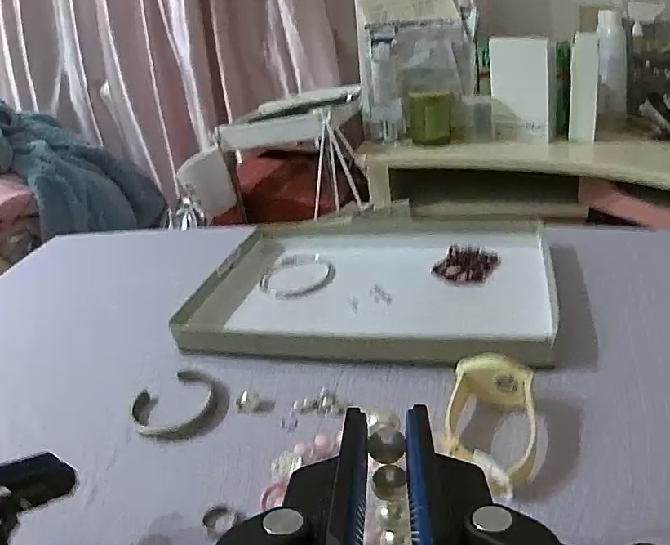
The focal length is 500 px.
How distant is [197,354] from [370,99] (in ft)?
2.000

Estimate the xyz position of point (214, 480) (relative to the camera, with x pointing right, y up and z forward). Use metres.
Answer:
(-0.074, -0.122, 0.277)

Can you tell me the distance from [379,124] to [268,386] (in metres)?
0.631

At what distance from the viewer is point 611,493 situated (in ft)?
0.705

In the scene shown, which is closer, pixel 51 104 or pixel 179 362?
pixel 179 362

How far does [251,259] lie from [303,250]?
5.5 centimetres

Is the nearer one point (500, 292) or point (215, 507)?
point (215, 507)

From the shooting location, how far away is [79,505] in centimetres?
26.7

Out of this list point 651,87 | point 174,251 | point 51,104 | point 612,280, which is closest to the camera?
point 612,280

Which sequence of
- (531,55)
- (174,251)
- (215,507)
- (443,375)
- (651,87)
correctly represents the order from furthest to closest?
(651,87) → (531,55) → (174,251) → (443,375) → (215,507)

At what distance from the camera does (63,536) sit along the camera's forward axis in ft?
0.805

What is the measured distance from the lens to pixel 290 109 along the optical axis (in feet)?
2.913

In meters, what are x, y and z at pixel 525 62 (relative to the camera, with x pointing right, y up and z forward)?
(0.317, 0.364, 0.764)

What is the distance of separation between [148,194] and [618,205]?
3.862 feet

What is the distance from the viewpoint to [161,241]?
25.20 inches

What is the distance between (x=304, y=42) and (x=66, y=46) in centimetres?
77.3

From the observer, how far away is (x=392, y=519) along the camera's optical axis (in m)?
0.114

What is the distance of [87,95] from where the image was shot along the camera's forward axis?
1.316 meters

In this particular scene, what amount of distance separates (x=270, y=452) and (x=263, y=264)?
0.841 ft

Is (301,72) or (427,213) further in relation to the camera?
(301,72)

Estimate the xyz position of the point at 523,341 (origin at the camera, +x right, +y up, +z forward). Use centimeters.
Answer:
(11.9, -4.4, 30.1)

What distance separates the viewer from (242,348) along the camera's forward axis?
0.375 metres

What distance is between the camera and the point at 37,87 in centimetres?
131.2
